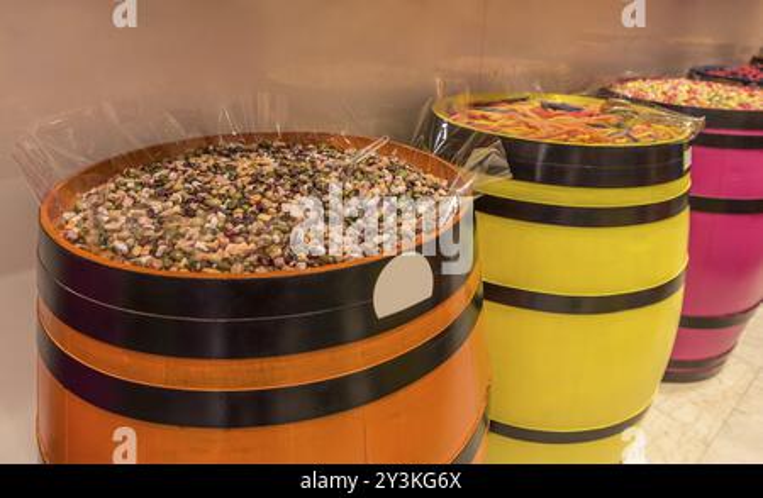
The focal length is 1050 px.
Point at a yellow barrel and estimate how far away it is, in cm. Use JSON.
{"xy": [577, 285], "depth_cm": 199.5}
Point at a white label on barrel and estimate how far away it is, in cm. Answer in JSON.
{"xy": [402, 285], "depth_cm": 139.2}
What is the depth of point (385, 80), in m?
2.360
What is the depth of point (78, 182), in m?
1.607
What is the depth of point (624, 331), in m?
2.069
